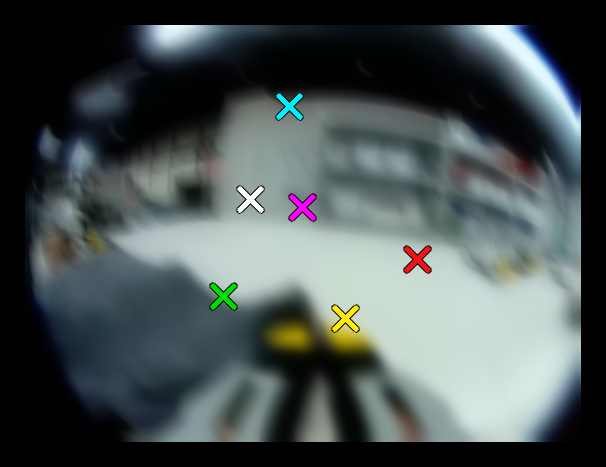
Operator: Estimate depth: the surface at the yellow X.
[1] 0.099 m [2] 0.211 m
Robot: 2
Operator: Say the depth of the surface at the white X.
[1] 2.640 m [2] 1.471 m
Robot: 1
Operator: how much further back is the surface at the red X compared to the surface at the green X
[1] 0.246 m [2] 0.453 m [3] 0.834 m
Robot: 1
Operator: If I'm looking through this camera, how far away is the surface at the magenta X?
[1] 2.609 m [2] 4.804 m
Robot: 1
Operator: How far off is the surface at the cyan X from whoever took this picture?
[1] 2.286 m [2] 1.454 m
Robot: 1
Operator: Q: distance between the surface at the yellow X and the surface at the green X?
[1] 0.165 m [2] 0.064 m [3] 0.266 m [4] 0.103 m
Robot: 1
